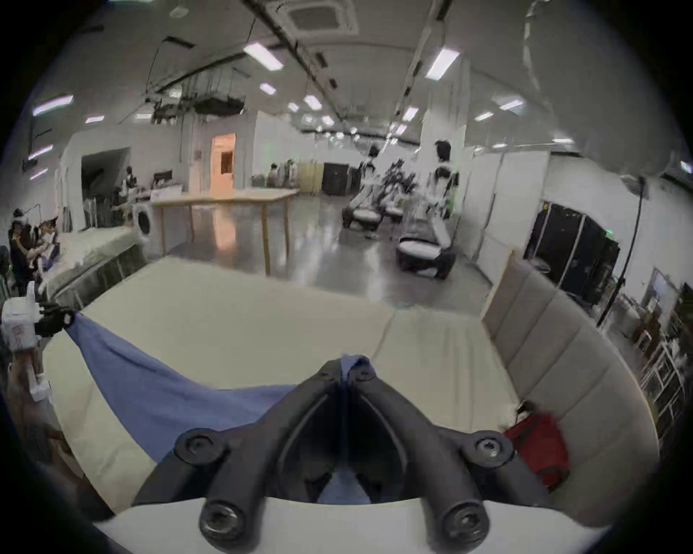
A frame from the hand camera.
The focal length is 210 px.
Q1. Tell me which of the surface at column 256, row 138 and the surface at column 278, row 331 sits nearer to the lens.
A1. The surface at column 278, row 331.

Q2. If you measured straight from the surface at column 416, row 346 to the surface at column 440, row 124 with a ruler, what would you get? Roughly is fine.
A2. About 5.9m.

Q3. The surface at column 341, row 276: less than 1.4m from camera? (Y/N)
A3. N.

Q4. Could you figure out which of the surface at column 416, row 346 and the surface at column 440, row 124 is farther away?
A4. The surface at column 440, row 124.

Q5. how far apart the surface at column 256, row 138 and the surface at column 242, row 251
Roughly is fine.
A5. About 5.4m.

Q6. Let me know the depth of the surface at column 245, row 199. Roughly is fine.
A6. About 1.6m.

